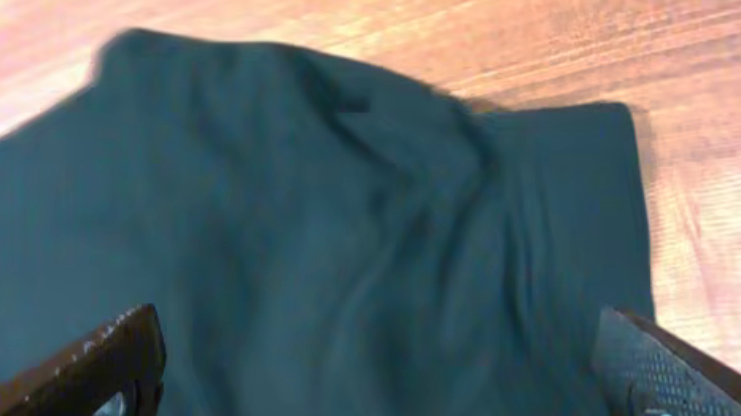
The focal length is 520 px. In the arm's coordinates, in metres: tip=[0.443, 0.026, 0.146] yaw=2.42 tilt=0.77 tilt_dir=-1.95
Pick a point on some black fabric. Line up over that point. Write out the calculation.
Black fabric: pixel (376, 242)
Where the gripper would land: (495, 309)
Error right in the image ≈ -0.060 m
Error up in the image ≈ 0.032 m
Image right, in the arm's axes = (cos(yaw), sin(yaw)) = (cos(2.42), sin(2.42)) = (-0.751, 0.661)
Image up, in the arm's axes = (-sin(yaw), cos(yaw)) = (-0.661, -0.751)
Move = error right × image right + error up × image up = -0.060 × (-0.751, 0.661) + 0.032 × (-0.661, -0.751) = (0.024, -0.064) m
New position = tip + move = (0.443, 0.026) + (0.024, -0.064) = (0.467, -0.038) m
Length of the move = √(0.024² + (-0.064)²) = 0.068 m
Lined up already (within 0.02 m)? 0.068 ≥ 0.02, so no
